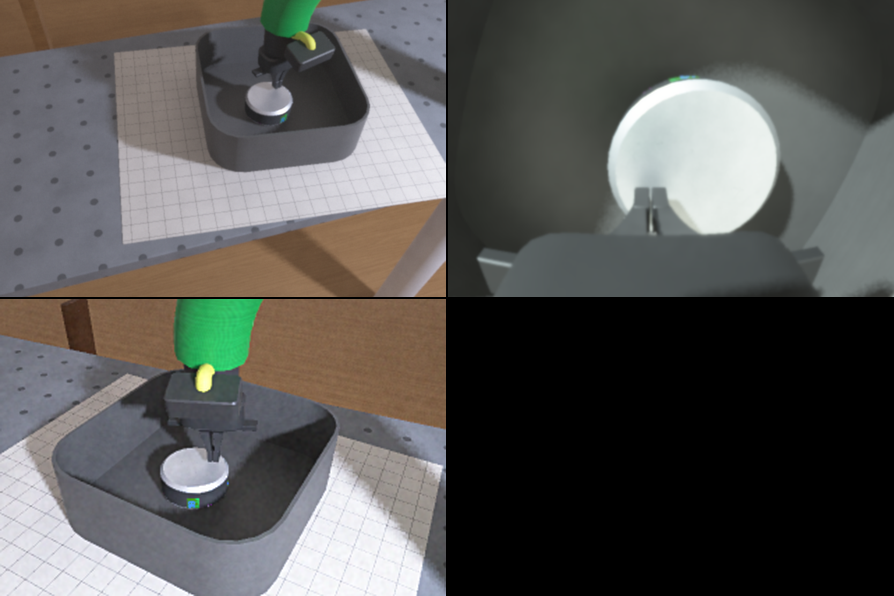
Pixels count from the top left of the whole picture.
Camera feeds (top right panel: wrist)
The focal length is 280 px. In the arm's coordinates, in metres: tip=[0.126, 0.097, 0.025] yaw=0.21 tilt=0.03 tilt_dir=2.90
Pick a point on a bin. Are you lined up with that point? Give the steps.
Bin: pixel (634, 0)
Spot straight below the gripper: (650, 193)
Error right in the image: about -0.010 m
Error up in the image: about 0.093 m
Image right, in the arm's axes = (cos(yaw), sin(yaw)) = (cos(0.21), sin(0.21)) = (0.978, 0.208)
Image up, in the arm's axes = (-sin(yaw), cos(yaw)) = (-0.208, 0.978)
Move = error right * image right + error up * image up = -0.010 * (0.978, 0.208) + 0.093 * (-0.208, 0.978) = (-0.029, 0.089) m
New position = tip + move = (0.126, 0.097) + (-0.029, 0.089) = (0.097, 0.186) m
Distance to move = sqrt((-0.029)^2 + 0.089^2) = 0.094 m
Lined up (within 0.02 m)? 0.094 >= 0.02, so no
